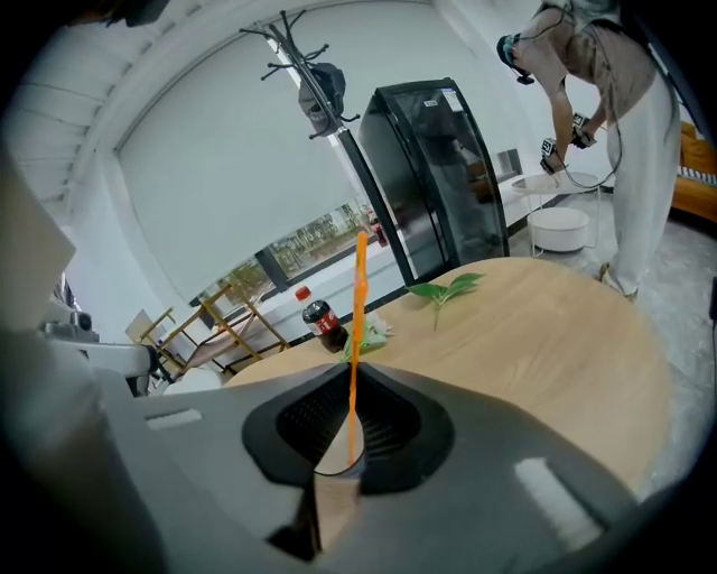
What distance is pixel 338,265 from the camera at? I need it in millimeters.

1122 mm

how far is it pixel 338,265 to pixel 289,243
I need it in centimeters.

42.1 cm

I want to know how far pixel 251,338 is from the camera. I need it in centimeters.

105.0 cm

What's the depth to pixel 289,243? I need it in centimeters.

119.0 cm

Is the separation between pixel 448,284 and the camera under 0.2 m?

no

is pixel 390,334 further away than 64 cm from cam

no

